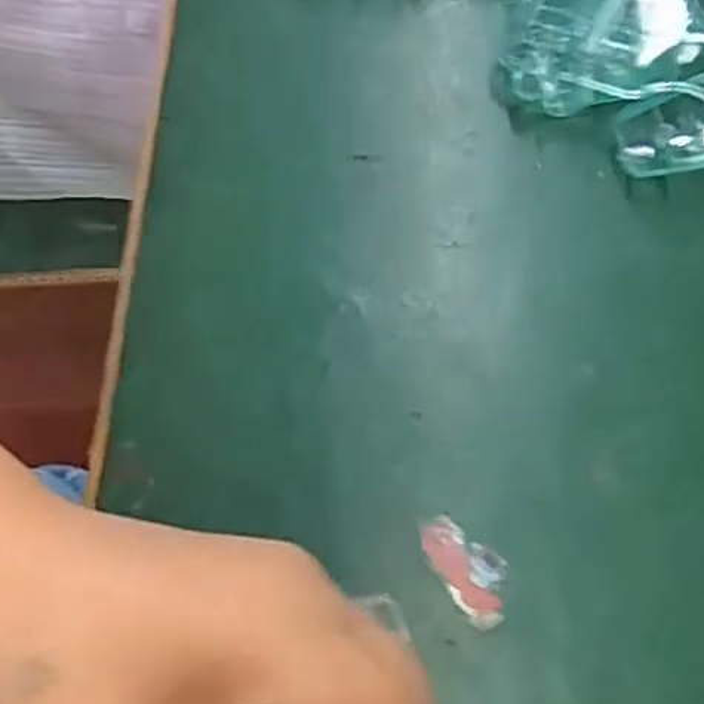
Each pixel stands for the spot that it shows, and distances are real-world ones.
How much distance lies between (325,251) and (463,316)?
0.055 m

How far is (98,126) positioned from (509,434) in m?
0.438

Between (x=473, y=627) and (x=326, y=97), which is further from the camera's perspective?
(x=326, y=97)

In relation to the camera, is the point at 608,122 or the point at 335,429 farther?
the point at 608,122

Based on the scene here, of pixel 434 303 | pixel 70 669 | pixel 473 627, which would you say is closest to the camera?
pixel 70 669

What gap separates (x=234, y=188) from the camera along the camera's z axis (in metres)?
0.331

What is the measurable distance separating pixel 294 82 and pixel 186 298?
0.342ft

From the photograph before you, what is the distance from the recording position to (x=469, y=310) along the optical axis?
1.018ft

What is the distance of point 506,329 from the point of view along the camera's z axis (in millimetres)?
308

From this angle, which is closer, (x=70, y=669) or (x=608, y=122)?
(x=70, y=669)

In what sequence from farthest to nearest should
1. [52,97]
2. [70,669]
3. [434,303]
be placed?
[52,97]
[434,303]
[70,669]

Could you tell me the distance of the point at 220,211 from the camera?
328mm

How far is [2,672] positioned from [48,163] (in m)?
0.514

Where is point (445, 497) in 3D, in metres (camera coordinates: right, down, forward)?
(0.031, 0.048, 0.288)

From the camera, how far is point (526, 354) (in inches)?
11.99

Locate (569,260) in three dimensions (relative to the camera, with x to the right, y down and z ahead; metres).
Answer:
(0.080, -0.034, 0.317)

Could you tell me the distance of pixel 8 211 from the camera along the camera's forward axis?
635mm

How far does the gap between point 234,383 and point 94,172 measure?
0.383 metres

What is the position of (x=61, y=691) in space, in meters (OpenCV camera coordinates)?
(-0.057, 0.067, 0.175)

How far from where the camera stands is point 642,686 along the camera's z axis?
26.5cm

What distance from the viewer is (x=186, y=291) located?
31.2 cm

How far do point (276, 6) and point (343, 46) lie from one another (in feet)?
0.117

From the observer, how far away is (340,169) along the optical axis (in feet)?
1.087
